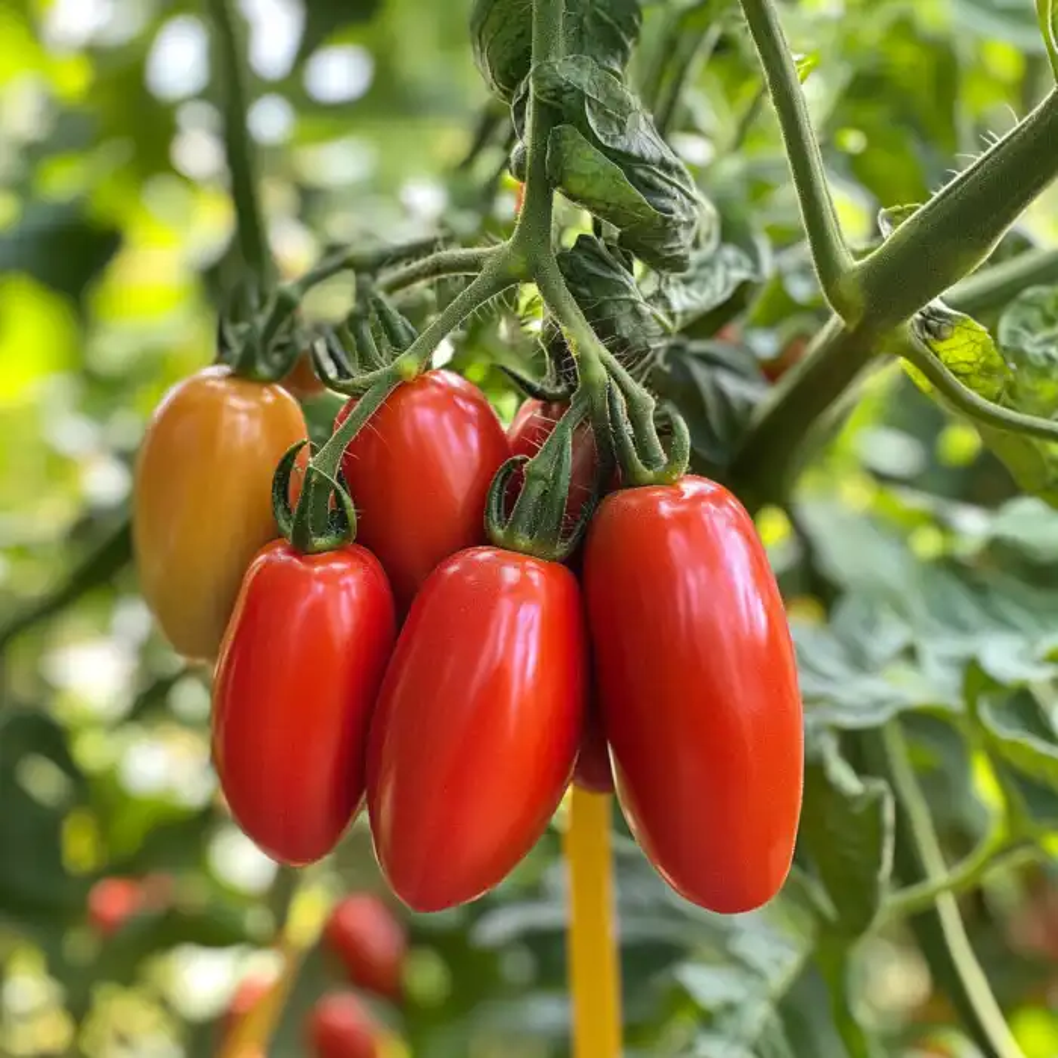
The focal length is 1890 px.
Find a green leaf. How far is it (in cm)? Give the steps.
Location: (618, 162)
Opposite edges: (544, 64), (689, 262)
Span in the image = √((689 - 544)² + (262 - 64)²) = 245 px
True span ≈ 3.4 cm
Distance = focal length × true span / span in the image = 1890 × 3.4 / 245 = 26.2 cm
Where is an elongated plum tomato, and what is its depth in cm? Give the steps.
Location: (696, 689)
Opposite edges: (662, 487), (735, 910)
Span in the image = √((735 - 662)² + (910 - 487)²) = 429 px
True span ≈ 6.0 cm
Distance = focal length × true span / span in the image = 1890 × 6.0 / 429 = 26.4 cm
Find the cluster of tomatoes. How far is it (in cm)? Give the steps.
Location: (470, 649)
Opposite edges: (139, 517), (797, 776)
Span in the image = √((797 - 139)² + (776 - 517)²) = 707 px
True span ≈ 10.0 cm
Distance = focal length × true span / span in the image = 1890 × 10.0 / 707 = 26.7 cm
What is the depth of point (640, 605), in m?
0.262
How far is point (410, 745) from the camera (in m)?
0.261
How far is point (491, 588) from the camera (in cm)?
26.2
